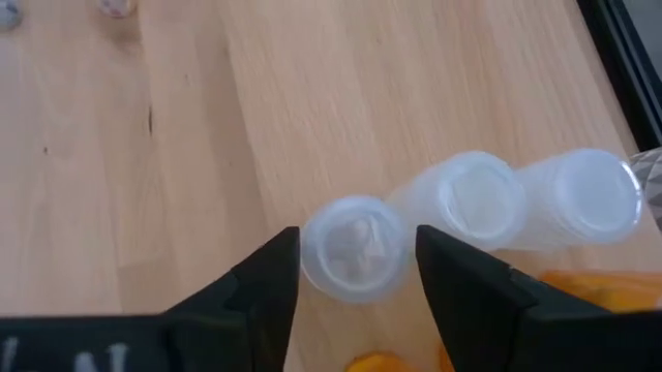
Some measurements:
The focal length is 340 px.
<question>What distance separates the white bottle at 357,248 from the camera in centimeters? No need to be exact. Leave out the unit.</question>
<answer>13</answer>
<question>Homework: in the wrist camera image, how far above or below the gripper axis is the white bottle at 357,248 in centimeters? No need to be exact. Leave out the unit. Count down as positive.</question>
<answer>1</answer>
